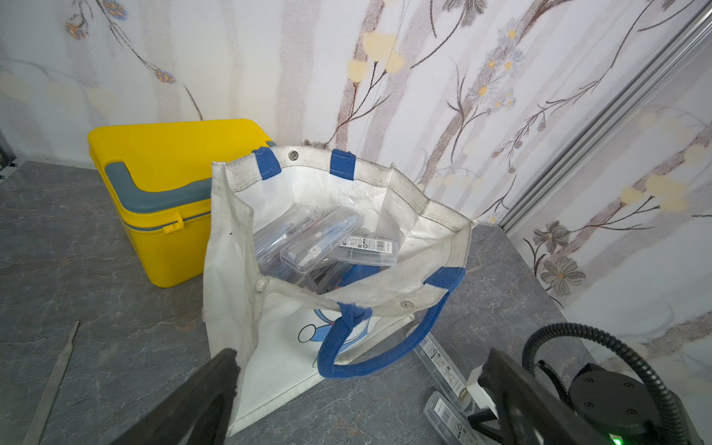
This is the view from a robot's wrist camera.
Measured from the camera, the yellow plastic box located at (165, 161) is 0.294 m away.
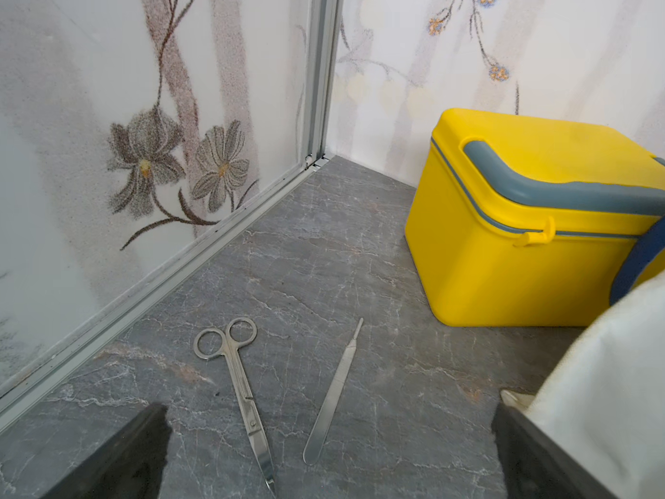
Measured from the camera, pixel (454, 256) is 0.284 m away.
